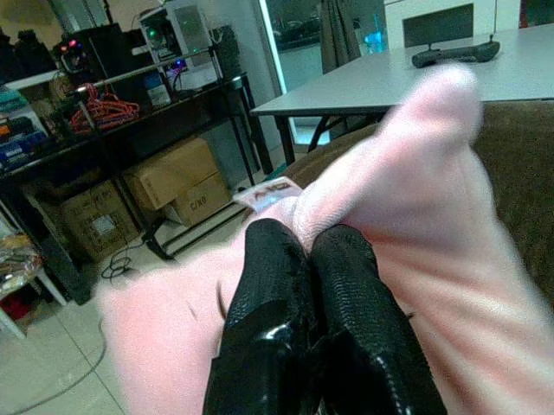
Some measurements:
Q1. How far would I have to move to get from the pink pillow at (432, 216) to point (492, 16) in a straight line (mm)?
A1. Best guess: 1278 millimeters.

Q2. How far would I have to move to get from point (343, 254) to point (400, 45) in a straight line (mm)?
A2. Best guess: 1413 millimeters.

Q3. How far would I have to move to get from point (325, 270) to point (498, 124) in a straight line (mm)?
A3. Best guess: 556 millimeters.

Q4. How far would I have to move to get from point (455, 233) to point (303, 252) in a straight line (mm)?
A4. Best guess: 52 millimeters.

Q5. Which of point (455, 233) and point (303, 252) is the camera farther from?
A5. I'd go with point (455, 233).

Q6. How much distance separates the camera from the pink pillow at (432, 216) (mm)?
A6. Roughly 101 millimeters.

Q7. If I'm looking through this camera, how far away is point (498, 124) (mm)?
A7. Roughly 514 millimeters from the viewpoint.

